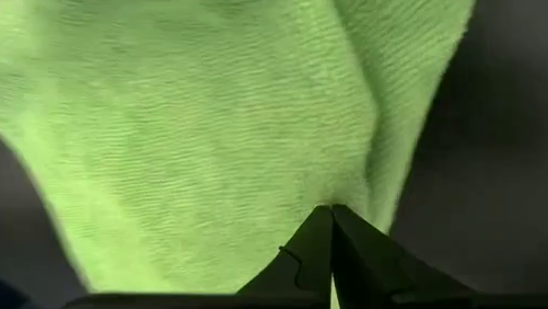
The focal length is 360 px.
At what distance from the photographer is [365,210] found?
0.11 m

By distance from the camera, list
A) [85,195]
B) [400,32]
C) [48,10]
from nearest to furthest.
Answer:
[400,32]
[48,10]
[85,195]

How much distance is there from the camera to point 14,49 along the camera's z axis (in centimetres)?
12.7

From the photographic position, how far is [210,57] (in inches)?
4.42

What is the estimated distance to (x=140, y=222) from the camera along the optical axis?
0.14 meters

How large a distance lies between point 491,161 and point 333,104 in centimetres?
6.1

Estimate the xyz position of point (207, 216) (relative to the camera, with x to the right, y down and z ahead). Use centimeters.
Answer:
(-2.4, 2.3, 13.1)

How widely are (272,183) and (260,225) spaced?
1.7 centimetres

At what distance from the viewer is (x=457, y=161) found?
0.12m

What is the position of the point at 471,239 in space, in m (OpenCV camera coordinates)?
(0.076, 0.032, 0.130)

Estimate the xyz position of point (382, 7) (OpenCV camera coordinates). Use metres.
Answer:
(0.029, -0.040, 0.094)

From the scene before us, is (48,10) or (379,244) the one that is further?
(48,10)

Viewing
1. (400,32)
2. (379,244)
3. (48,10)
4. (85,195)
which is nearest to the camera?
(379,244)

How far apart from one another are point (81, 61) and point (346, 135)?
0.09m

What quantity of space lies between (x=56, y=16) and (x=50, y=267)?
18.6 centimetres

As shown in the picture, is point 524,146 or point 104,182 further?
point 104,182

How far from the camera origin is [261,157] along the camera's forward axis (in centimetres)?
11.8

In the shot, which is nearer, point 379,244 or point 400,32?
point 379,244

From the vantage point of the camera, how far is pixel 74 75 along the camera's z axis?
0.13 metres

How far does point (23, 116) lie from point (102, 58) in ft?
0.15

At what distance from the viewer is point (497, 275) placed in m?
0.13

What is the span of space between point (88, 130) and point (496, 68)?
140 mm

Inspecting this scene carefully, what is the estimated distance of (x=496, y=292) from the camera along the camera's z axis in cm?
13.5
